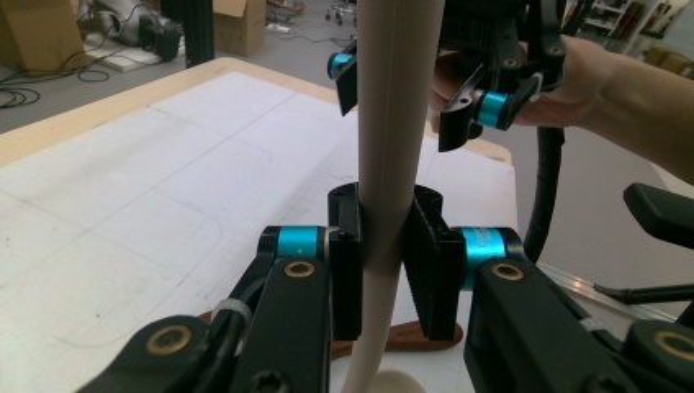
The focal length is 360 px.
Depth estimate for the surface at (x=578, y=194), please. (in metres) 1.88
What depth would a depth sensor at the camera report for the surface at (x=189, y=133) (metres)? 0.45
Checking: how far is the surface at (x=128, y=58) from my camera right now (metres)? 2.01
